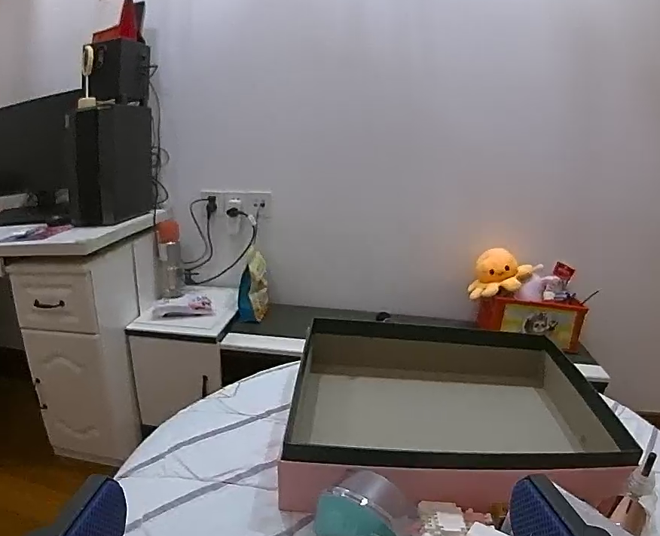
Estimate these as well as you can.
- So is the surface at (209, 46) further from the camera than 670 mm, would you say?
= yep
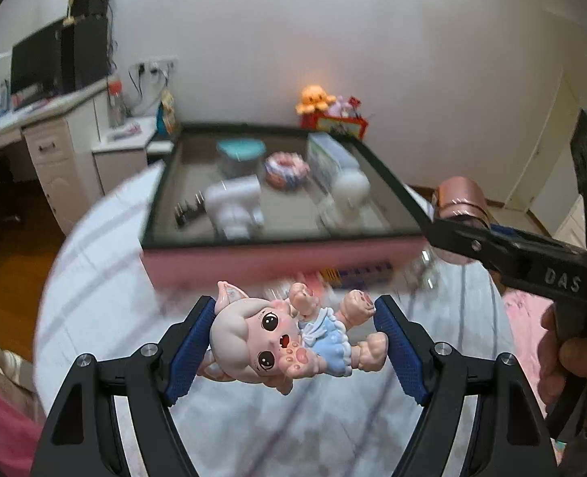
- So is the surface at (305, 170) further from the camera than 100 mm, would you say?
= yep
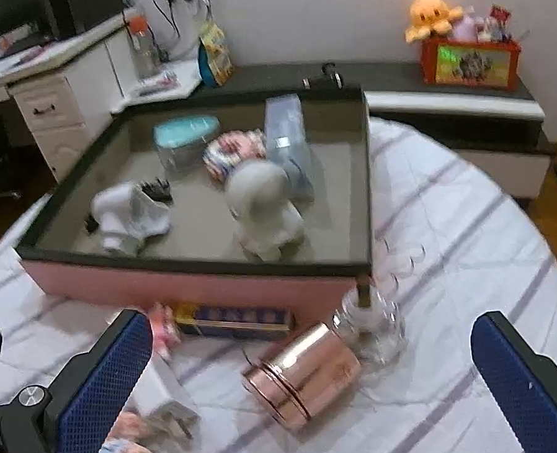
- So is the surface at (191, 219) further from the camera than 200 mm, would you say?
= yep
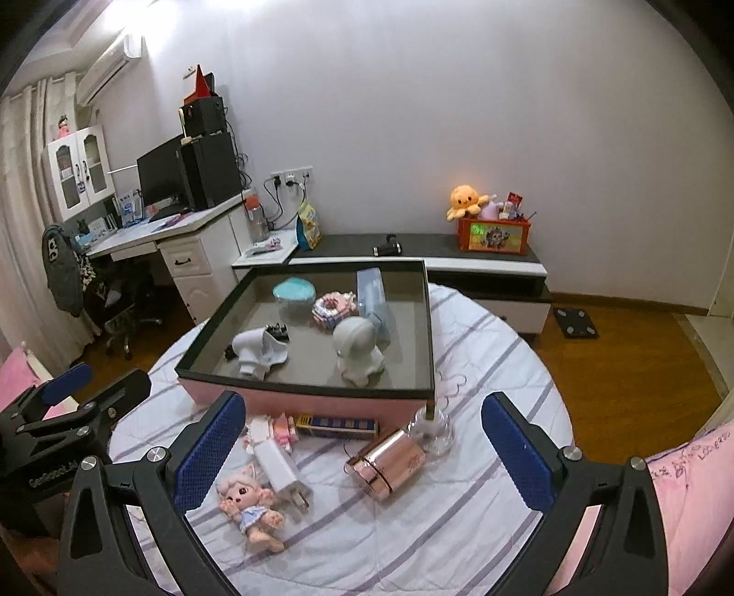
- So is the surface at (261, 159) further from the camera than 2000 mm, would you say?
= nope
